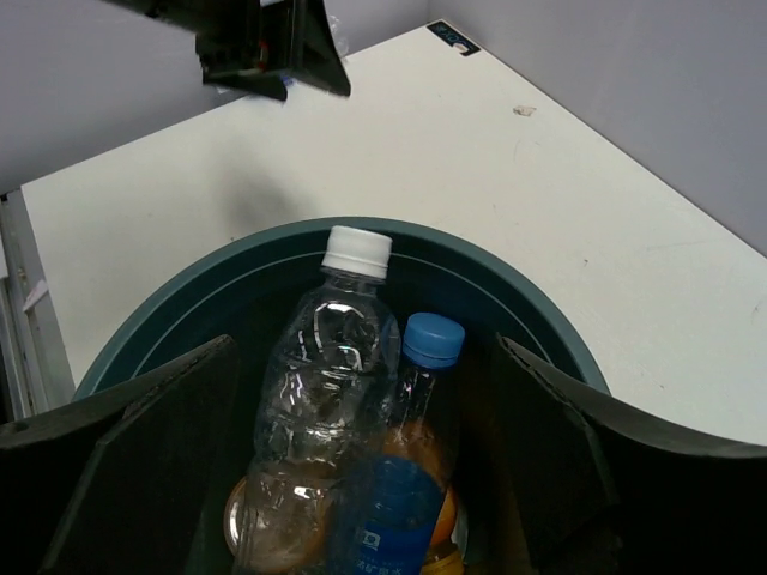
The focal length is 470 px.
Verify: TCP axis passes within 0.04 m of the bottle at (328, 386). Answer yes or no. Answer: No.
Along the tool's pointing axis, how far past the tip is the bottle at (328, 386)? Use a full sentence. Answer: Moving straight along its axis, the tool tip reaches the level of the bottle at (328, 386) after 0.8 in.
